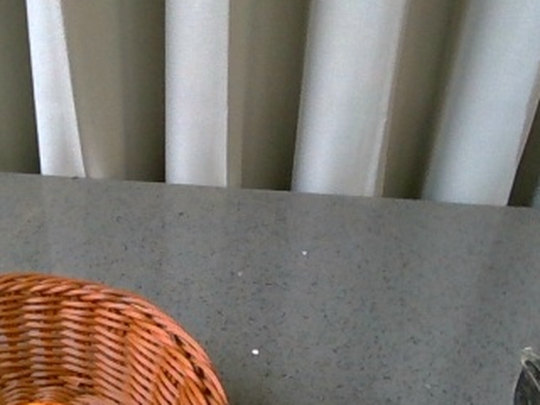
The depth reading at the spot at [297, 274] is 22 in.
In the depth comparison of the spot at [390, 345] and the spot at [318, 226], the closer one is the spot at [390, 345].
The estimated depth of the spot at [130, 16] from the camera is 24 in.
